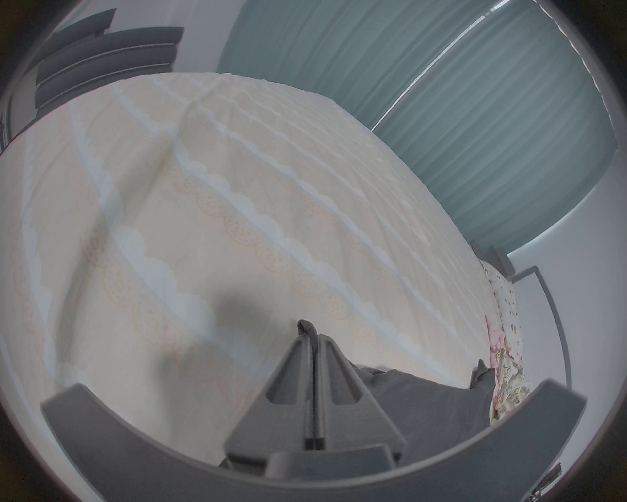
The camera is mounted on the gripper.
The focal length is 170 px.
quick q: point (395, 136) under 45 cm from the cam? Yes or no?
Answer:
No
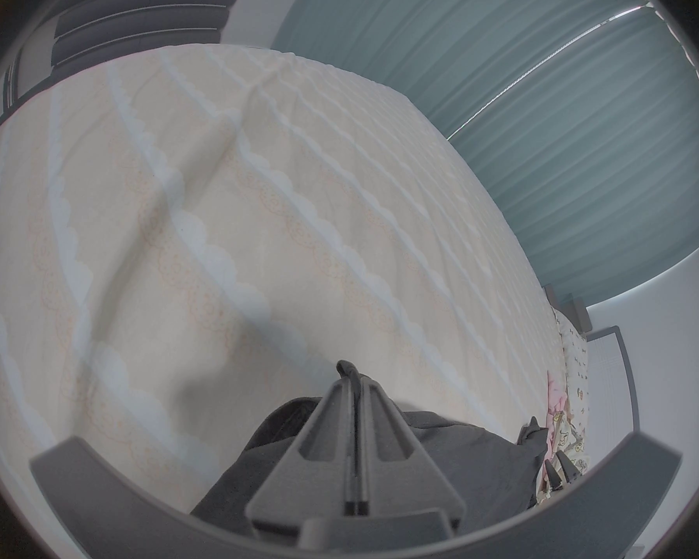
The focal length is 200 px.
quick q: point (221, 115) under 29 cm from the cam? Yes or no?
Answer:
Yes
